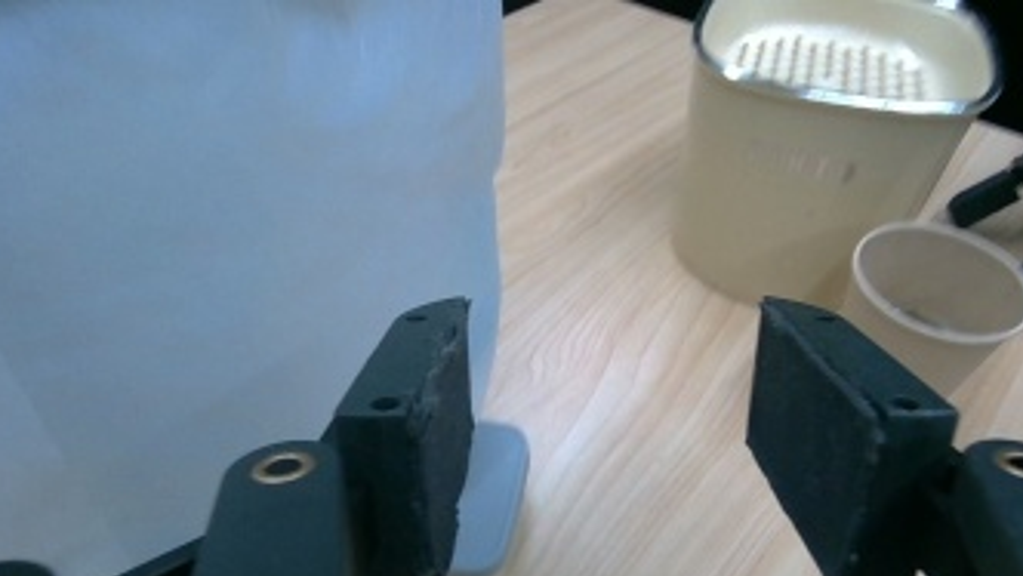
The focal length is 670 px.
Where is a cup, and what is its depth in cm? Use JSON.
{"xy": [941, 300], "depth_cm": 32.1}
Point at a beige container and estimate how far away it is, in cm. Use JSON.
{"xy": [796, 112], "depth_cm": 29.5}
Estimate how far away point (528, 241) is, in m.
0.417
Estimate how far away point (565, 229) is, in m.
0.426
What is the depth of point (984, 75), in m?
0.309
